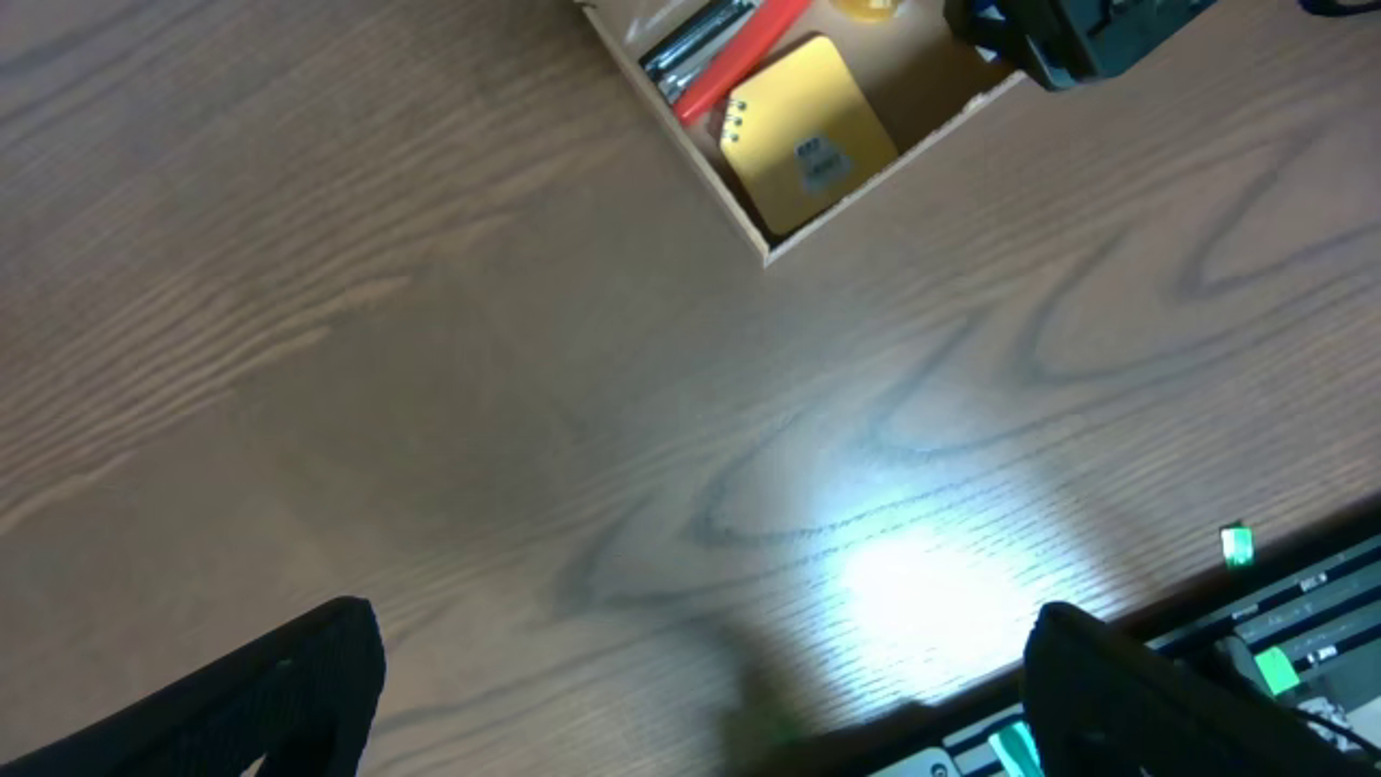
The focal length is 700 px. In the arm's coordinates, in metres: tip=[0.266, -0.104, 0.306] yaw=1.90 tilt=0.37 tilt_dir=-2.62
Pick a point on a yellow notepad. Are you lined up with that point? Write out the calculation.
Yellow notepad: pixel (808, 147)
Where the gripper would land: (733, 398)
Offset right in the picture ~ 0.038 m
Offset up in the picture ~ 0.137 m
Picture right, in the arm's axes = (cos(yaw), sin(yaw)) = (cos(1.90), sin(1.90)) = (-0.323, 0.946)
Picture up, in the arm's axes = (-sin(yaw), cos(yaw)) = (-0.946, -0.323)
Move = offset right * picture right + offset up * picture up = 0.038 * (-0.323, 0.946) + 0.137 * (-0.946, -0.323) = (-0.142, -0.008) m
Target = tip + move = (0.266, -0.104) + (-0.142, -0.008) = (0.124, -0.112) m
Distance to move = sqrt((-0.142)**2 + (-0.008)**2) = 0.142 m
Lined up (within 0.02 m)? 0.142 >= 0.02, so no
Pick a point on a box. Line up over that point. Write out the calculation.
Box: pixel (928, 78)
Where the gripper would land: (733, 398)
Offset right in the picture ~ 0.103 m
Offset up in the picture ~ 0.176 m
Picture right, in the arm's axes = (cos(yaw), sin(yaw)) = (cos(1.90), sin(1.90)) = (-0.323, 0.946)
Picture up, in the arm's axes = (-sin(yaw), cos(yaw)) = (-0.946, -0.323)
Move = offset right * picture right + offset up * picture up = 0.103 * (-0.323, 0.946) + 0.176 * (-0.946, -0.323) = (-0.200, 0.041) m
Target = tip + move = (0.266, -0.104) + (-0.200, 0.041) = (0.066, -0.063) m
Distance to move = sqrt((-0.200)**2 + 0.041**2) = 0.204 m
Lined up already (within 0.02 m)? 0.204 >= 0.02, so no
